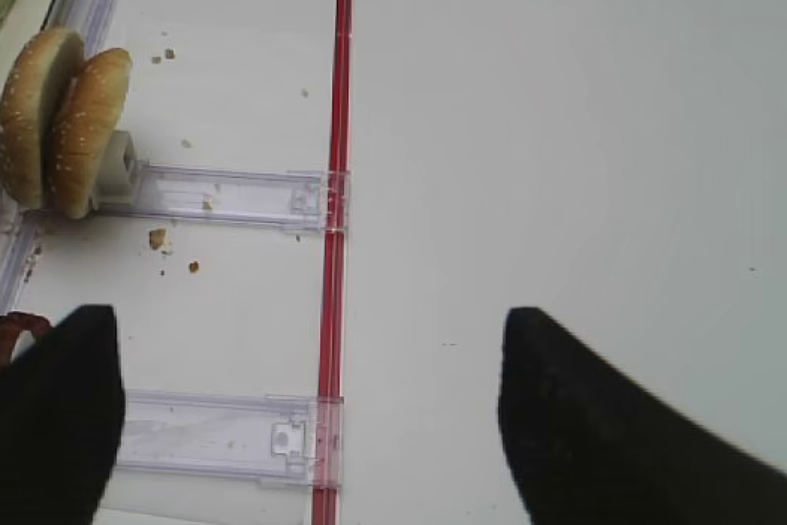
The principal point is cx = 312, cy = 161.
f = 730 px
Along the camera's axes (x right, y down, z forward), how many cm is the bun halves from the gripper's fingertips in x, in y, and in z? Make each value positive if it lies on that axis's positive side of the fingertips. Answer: (-11.5, -4.6, 21.9)
